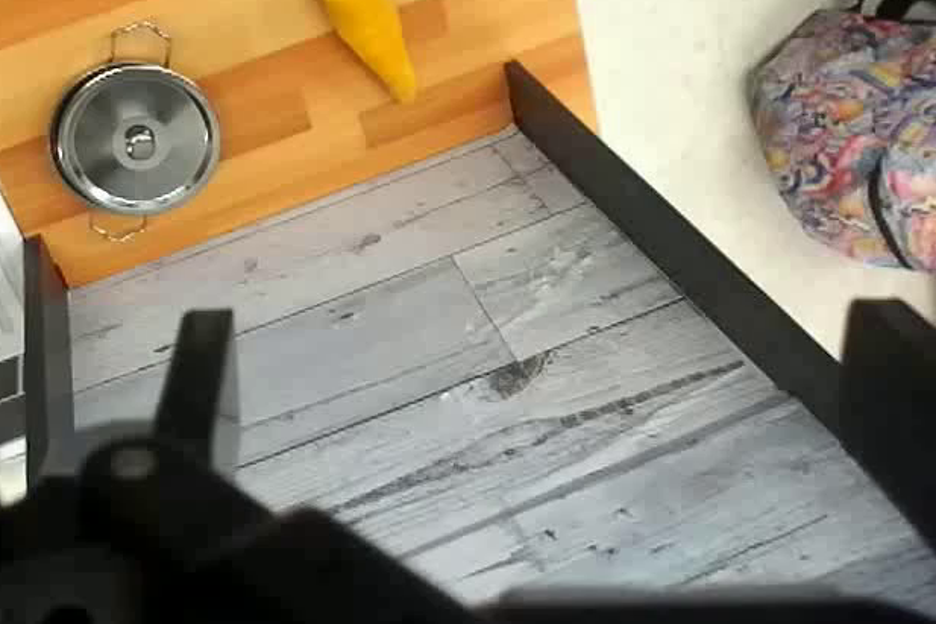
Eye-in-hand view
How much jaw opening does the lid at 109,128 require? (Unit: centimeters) 9.9 centimeters
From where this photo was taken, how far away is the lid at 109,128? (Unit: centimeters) 66.1 centimeters
